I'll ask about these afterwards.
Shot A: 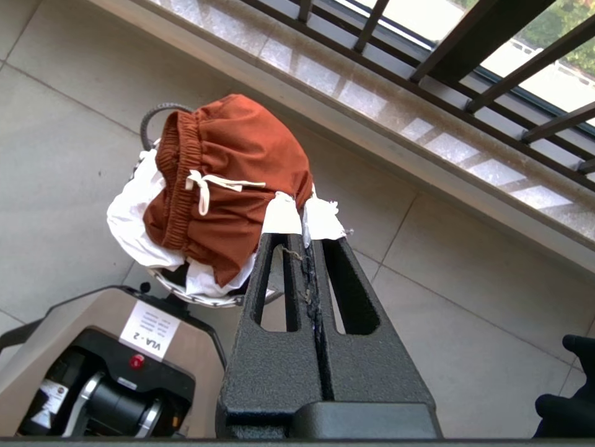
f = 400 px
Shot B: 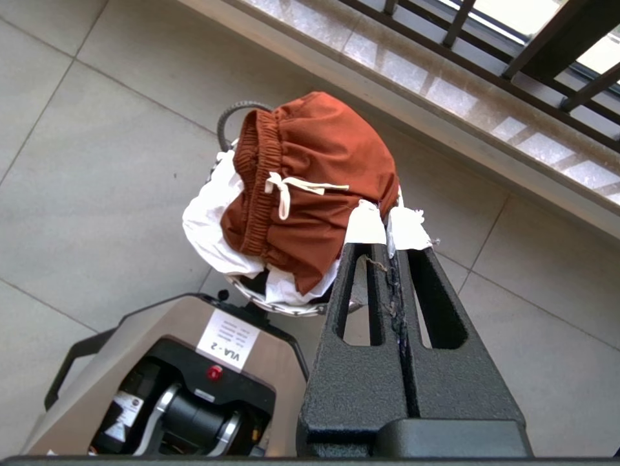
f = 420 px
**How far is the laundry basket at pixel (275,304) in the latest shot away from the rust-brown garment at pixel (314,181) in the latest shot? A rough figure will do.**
about 25 cm

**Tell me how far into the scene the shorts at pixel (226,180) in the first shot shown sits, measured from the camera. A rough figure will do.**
about 66 cm

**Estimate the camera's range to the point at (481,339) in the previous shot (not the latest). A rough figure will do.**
about 118 cm

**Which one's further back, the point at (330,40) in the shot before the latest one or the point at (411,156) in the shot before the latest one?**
the point at (411,156) in the shot before the latest one

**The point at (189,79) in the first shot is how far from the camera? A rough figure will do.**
about 116 cm

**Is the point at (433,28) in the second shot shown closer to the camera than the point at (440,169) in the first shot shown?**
yep

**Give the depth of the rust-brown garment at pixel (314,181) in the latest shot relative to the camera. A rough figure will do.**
about 66 cm

